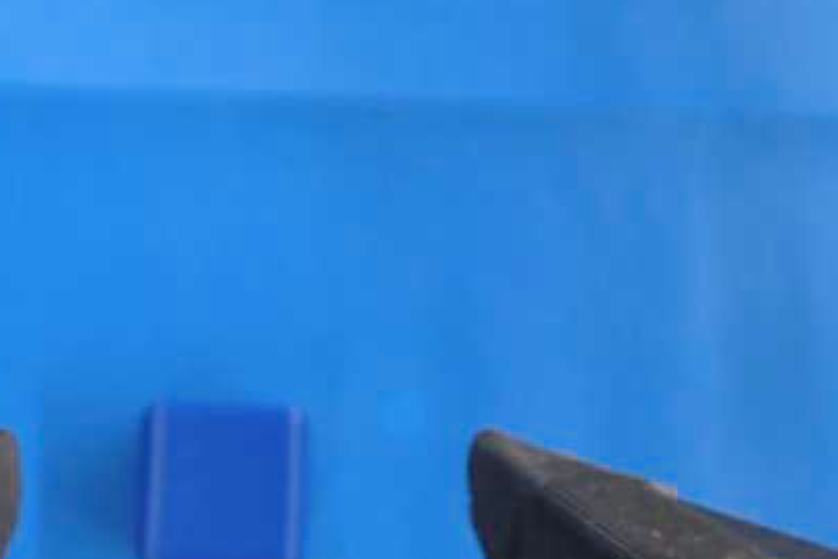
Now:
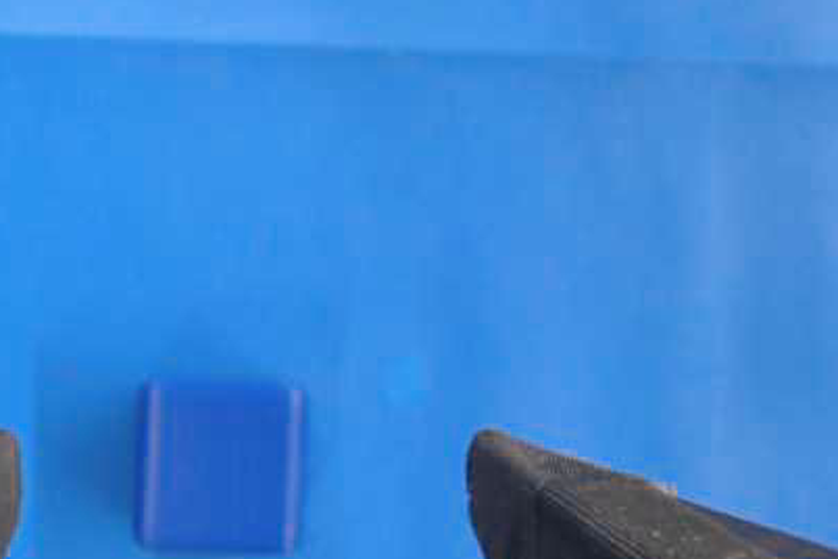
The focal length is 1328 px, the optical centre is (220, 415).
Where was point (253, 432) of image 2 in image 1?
[254, 451]
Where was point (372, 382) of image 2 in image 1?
[372, 414]
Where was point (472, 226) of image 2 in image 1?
[468, 261]
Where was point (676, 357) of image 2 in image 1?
[674, 389]
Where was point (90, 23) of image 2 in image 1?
[93, 69]
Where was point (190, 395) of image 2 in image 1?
[191, 414]
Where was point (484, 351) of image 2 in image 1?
[483, 383]
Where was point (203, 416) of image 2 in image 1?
[203, 434]
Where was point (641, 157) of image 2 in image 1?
[632, 195]
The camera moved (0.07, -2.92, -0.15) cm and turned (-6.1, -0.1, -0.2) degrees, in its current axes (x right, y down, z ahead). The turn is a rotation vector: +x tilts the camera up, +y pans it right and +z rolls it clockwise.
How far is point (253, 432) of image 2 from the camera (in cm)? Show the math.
Match in image 1: (254, 451)
Lens distortion: small
Without the rotation = (254, 451) rotated by (6.1, 0.1, 0.2) degrees = (257, 310)
Disparity in y = 310 - 432 = -122 px
Pixels from centre = 310 - 415 = -105 px
Depth = (focal length * move down - pixels from centre * move ahead) / disparity = (1328 * (-2.92) - (-105) * (-0.15)) / (-122) = (-3877.76 - 15.75) / (-122) = -3893.51 / (-122) = 31.9 cm
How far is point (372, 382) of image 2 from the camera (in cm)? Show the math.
Match in image 1: (372, 414)
Lens distortion: small
Without the rotation = (372, 414) rotated by (6.1, 0.1, 0.2) degrees = (375, 273)
Disparity in y = 273 - 382 = -109 px
Pixels from centre = 273 - 415 = -142 px
Depth = (focal length * move down - pixels from centre * move ahead) / disparity = (1328 * (-2.92) - (-142) * (-0.15)) / (-109) = (-3877.76 - 21.3) / (-109) = -3899.06 / (-109) = 35.8 cm
